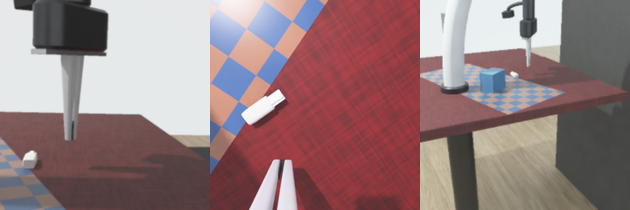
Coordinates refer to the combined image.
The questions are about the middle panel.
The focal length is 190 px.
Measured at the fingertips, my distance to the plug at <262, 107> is 6 centimetres.
